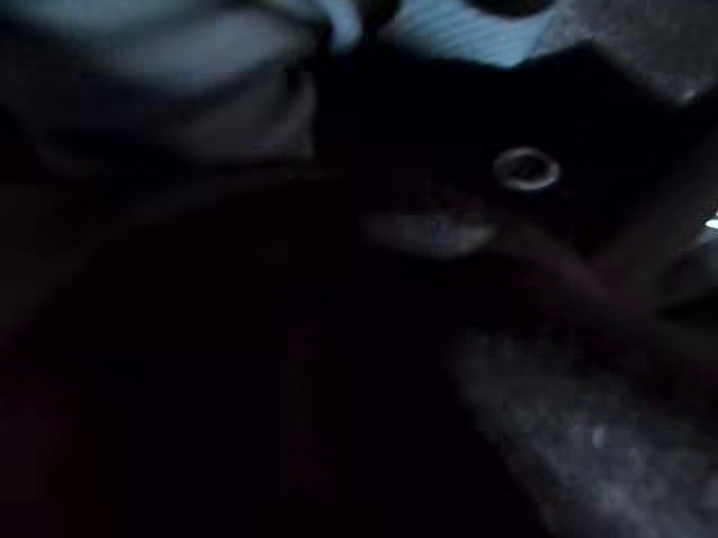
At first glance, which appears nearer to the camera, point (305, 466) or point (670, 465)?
point (305, 466)

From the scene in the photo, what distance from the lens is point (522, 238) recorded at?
0.085 metres

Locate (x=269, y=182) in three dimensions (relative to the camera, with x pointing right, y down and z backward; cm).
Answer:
(-1.7, -2.4, -8.2)

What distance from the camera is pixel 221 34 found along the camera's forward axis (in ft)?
0.245

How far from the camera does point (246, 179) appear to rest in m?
0.082

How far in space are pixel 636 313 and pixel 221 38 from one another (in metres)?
0.107

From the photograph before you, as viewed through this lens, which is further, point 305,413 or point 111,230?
point 111,230

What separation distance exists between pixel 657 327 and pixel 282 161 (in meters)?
0.088

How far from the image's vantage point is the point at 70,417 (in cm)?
5.7

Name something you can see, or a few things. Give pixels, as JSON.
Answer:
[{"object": "small metal ring", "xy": [525, 167]}]

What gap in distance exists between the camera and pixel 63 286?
0.072 m

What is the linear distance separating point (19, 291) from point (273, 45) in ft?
0.271

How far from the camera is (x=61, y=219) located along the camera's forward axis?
0.085 metres

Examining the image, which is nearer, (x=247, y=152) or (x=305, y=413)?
(x=305, y=413)

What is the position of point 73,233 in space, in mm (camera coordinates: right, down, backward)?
(-61, -12, -81)

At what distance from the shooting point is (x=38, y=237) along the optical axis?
86 mm

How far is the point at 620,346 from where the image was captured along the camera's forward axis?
0.222 ft
